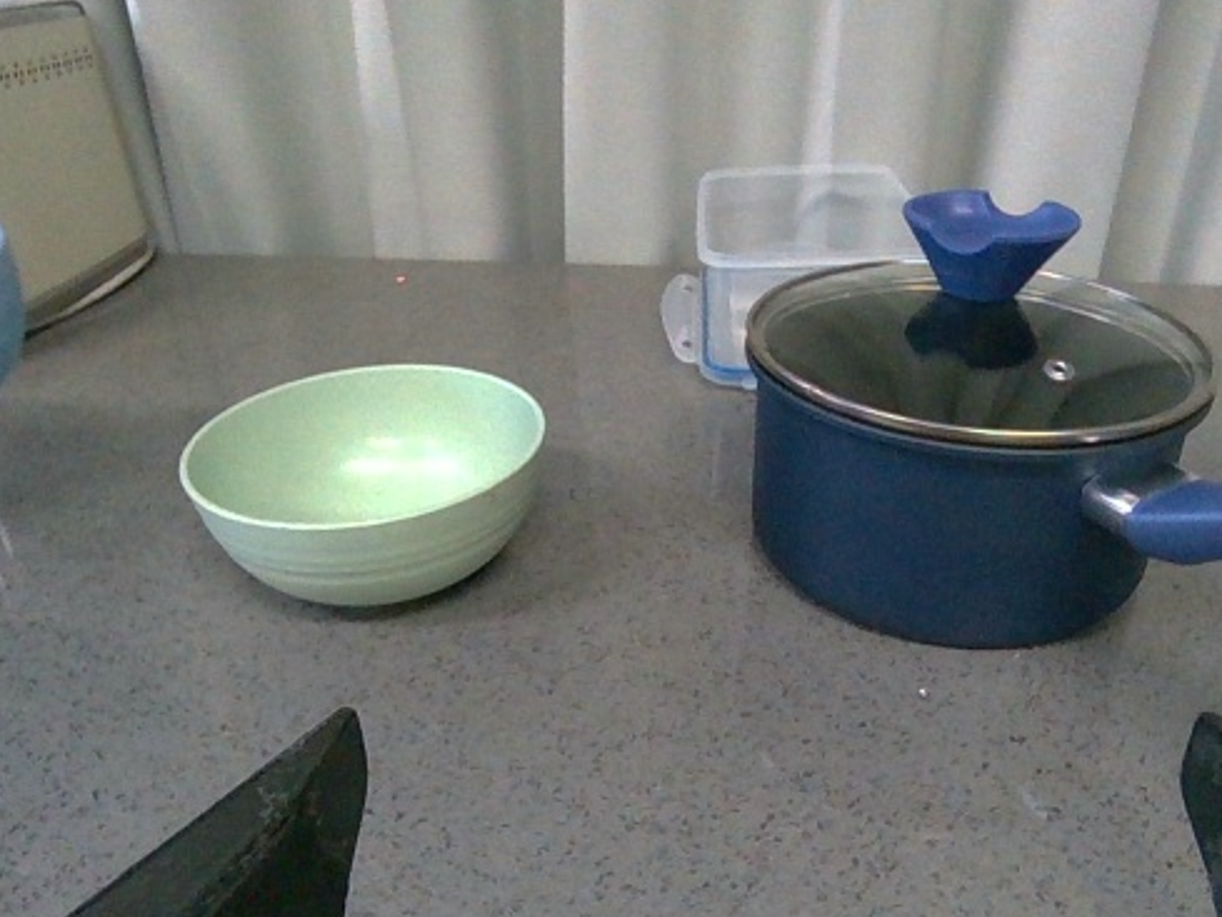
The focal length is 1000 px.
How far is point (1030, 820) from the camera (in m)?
0.29
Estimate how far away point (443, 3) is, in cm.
66.4
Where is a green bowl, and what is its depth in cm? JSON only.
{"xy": [358, 488], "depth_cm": 43.3}
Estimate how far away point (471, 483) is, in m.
0.43
